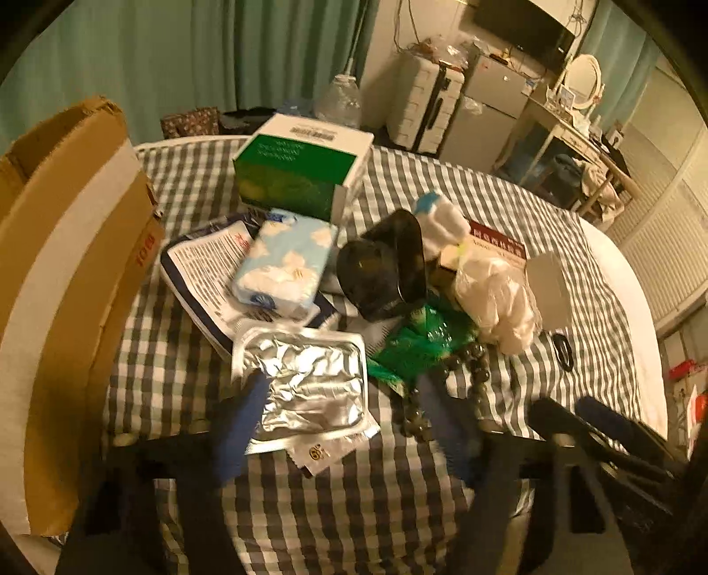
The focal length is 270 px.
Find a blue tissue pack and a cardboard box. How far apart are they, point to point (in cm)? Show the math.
Blue tissue pack: pixel (281, 270), depth ≈ 16.3 cm
Cardboard box: pixel (305, 166), depth ≈ 16.8 cm
Offset across the image ≈ 7.4 cm
Depth offset = 16.8 − 16.3 = 0.5 cm
Straight-line distance = √(offset across the image² + depth offset²) = √(7.4² + 0.5²) = 7.4 cm
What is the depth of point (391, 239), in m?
0.183
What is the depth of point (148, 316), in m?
0.177
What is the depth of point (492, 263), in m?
0.184
